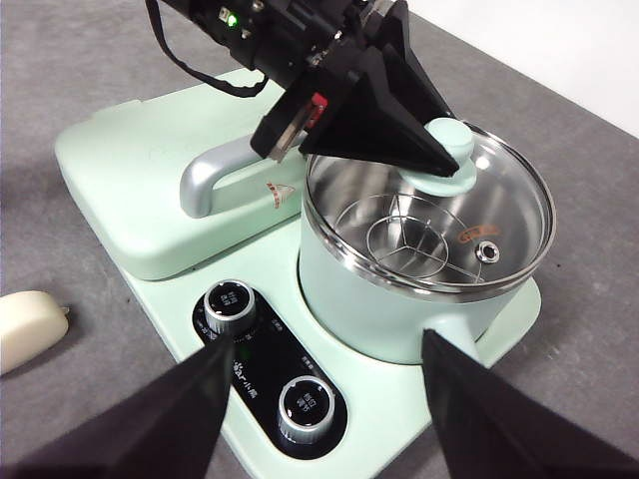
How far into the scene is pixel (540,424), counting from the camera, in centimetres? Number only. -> 7.6
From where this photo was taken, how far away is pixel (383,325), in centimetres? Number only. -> 26.7
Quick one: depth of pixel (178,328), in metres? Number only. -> 0.300
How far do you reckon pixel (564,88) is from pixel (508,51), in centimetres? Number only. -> 10.4
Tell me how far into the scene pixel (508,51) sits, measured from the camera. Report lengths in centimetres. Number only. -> 69.6
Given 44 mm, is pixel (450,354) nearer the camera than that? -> No
